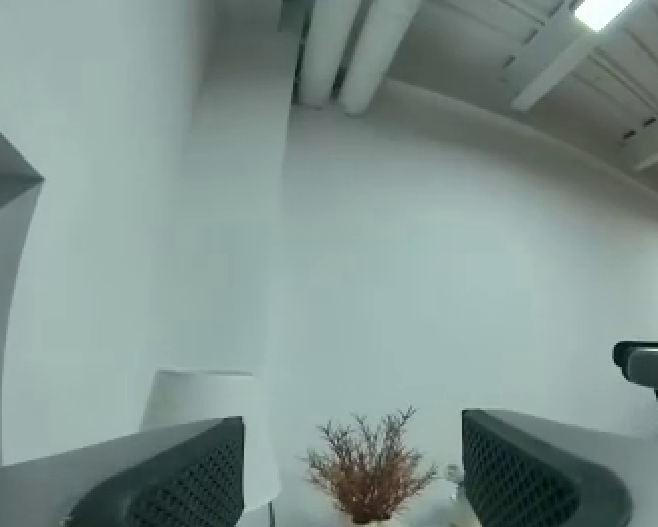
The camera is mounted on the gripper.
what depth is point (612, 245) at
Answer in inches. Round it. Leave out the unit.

69

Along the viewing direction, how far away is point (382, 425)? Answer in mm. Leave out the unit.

1190

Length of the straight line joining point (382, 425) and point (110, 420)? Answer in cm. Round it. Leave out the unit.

100

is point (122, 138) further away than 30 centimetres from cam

yes

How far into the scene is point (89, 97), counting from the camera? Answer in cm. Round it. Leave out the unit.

42

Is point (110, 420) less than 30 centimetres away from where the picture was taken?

no

